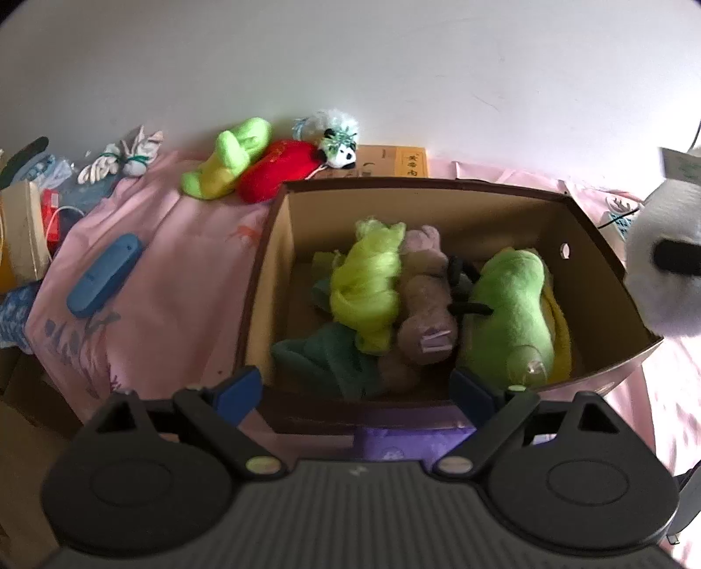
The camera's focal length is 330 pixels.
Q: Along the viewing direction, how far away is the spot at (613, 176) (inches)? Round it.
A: About 21 in.
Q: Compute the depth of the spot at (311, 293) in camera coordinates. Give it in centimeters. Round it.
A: About 31 cm.
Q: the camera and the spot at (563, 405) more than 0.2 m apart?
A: No.
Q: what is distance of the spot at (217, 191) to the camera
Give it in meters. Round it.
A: About 0.47 m.
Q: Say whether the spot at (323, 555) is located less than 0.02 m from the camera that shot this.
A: No.
